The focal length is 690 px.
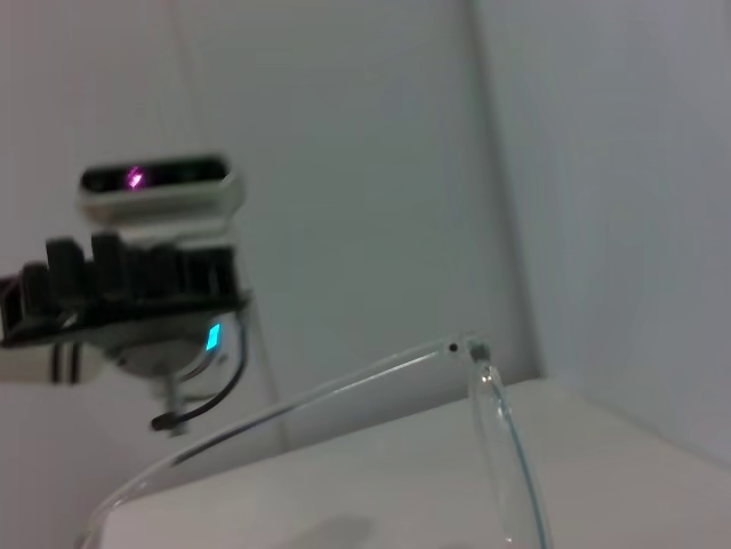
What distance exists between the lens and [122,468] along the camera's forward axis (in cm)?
84.8

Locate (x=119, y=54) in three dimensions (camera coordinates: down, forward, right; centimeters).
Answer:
(-25.5, 80.4, -29.2)

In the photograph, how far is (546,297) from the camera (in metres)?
0.866

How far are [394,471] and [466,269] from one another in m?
0.317

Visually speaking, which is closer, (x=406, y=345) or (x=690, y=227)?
(x=690, y=227)

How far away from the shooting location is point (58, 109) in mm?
792

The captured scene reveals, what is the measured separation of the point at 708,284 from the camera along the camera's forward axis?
593 mm

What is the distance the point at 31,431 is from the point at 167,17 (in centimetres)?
50.8

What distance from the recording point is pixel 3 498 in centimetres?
81.3

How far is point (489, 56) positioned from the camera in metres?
0.831

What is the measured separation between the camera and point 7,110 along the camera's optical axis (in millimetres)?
776

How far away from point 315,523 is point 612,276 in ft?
1.286

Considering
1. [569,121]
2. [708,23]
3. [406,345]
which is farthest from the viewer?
[406,345]

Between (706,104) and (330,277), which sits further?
(330,277)

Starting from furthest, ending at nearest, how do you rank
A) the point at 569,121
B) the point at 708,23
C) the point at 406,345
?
the point at 406,345, the point at 569,121, the point at 708,23

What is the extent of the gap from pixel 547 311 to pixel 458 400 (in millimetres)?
179

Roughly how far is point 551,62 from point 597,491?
1.401 ft

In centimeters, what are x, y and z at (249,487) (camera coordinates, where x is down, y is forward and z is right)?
(23.9, 78.5, -14.0)

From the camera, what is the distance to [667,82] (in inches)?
22.47

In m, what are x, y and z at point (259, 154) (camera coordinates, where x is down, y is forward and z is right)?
(-0.152, 0.866, -0.142)

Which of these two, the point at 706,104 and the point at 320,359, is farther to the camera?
the point at 320,359

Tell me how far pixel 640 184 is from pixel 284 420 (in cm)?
52.9

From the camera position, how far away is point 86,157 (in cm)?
80.6
